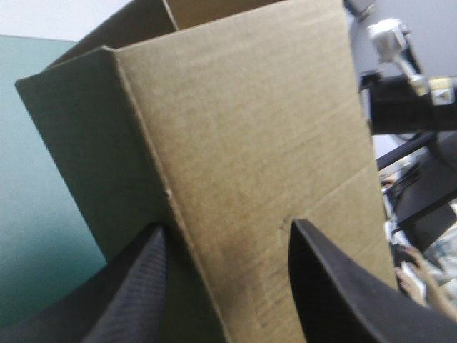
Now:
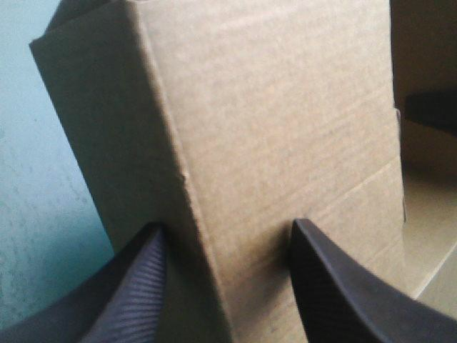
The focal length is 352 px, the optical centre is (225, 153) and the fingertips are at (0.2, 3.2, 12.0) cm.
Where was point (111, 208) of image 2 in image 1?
[103, 226]
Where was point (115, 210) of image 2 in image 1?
[107, 228]
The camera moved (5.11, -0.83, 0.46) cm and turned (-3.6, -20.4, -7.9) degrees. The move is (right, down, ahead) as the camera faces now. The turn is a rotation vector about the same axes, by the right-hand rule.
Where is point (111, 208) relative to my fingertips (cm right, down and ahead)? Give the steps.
Match in image 1: (103, 226)
Lens distortion: small
Without the rotation = (103, 226) rotated by (3.6, 20.4, 7.9) degrees = (226, 192)
Parallax in x = 226 - 111 = 115 px
Pixels from centre = 226 - 225 = 1 px
Depth = (focal length * move right - pixels from centre * move ahead) / parallax = (352 * 5.11 - 1 * 0.46) / 115 = (1798.72 - 0.46) / 115 = 1798.26 / 115 = 15.6 cm
Right of the camera = (x - centre x) * depth / focal length = (111 - 225) * 15.6 / 352 = -5.1 cm
Down from the camera = (y - centre y) * depth / focal length = (208 - 153) * 15.6 / 352 = 2.4 cm
Offset = (right, down, depth) - fingertips = (-5.1, 2.4, 15.6) - (0.2, 3.2, 12.0) = (-5.3, -0.8, 3.6) cm
Between the fingers? no
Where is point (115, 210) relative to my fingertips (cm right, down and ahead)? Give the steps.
Match in image 1: (107, 228)
Lens distortion: small
Without the rotation = (107, 228) rotated by (3.6, 20.4, 7.9) degrees = (230, 194)
Parallax in x = 230 - 115 = 115 px
Pixels from centre = 230 - 225 = 5 px
Depth = (focal length * move right - pixels from centre * move ahead) / parallax = (352 * 5.11 - 5 * 0.46) / 115 = (1798.72 - 2.3) / 115 = 1796.42 / 115 = 15.6 cm
Right of the camera = (x - centre x) * depth / focal length = (115 - 225) * 15.6 / 352 = -4.9 cm
Down from the camera = (y - centre y) * depth / focal length = (210 - 153) * 15.6 / 352 = 2.5 cm
Offset = (right, down, depth) - fingertips = (-4.9, 2.5, 15.6) - (0.2, 3.2, 12.0) = (-5.1, -0.7, 3.6) cm
Between the fingers? no
